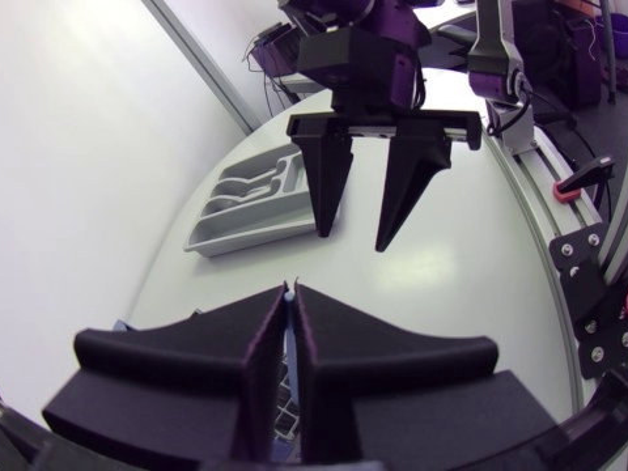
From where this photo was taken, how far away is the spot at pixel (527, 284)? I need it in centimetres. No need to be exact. 28 cm
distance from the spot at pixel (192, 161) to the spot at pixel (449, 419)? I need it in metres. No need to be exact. 1.16 m
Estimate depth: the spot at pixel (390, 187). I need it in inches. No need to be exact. 7 in
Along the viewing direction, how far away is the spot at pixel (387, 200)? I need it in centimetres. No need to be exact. 19 cm
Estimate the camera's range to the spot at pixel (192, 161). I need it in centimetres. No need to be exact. 104 cm
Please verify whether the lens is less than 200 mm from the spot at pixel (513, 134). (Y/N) N
